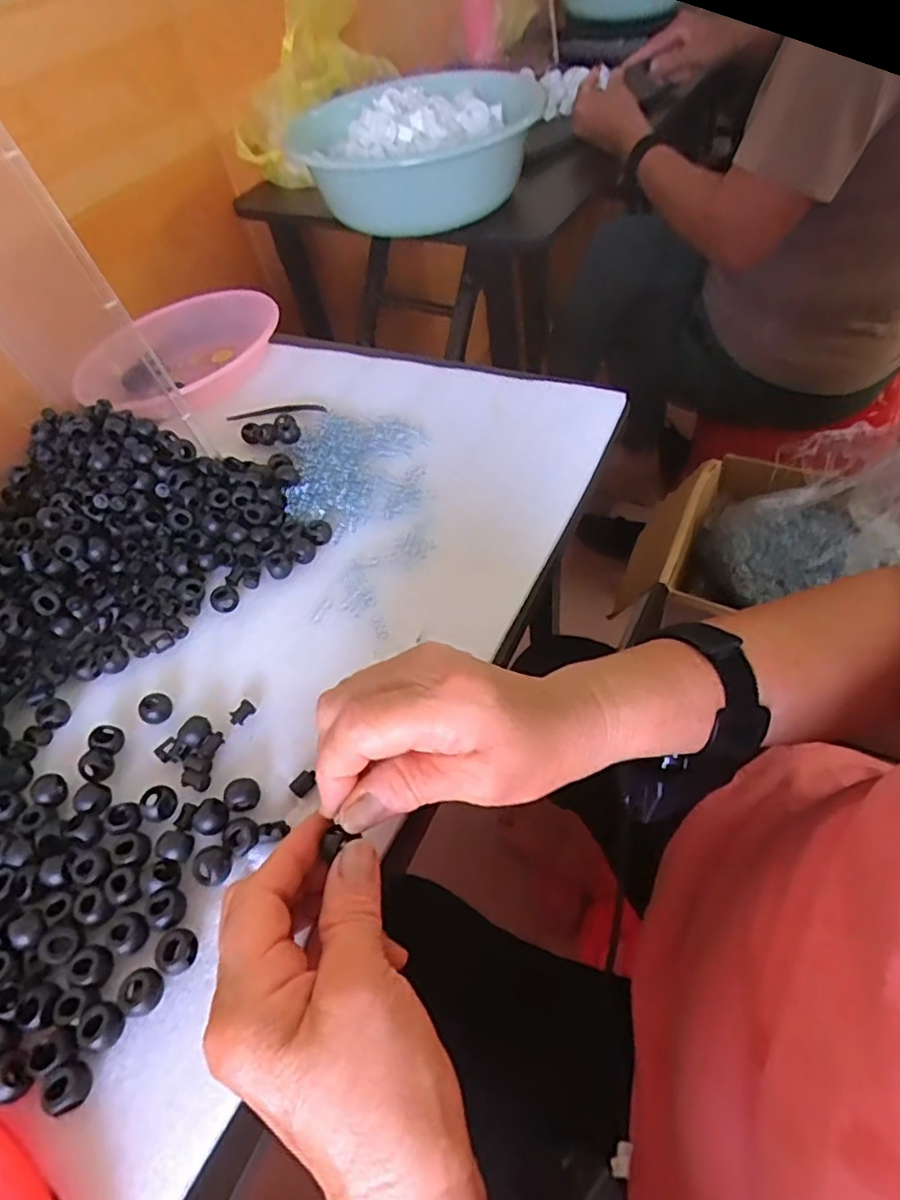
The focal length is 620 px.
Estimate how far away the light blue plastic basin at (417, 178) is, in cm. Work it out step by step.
Opposite edges: (289, 156), (545, 91)
True span ~ 31.5 cm
Apparent span = sqrt((545 - 289)**2 + (156 - 91)**2) = 264 px
Distance = focal length * true span / apparent span = 620 * 31.5 / 264 = 74.0 cm
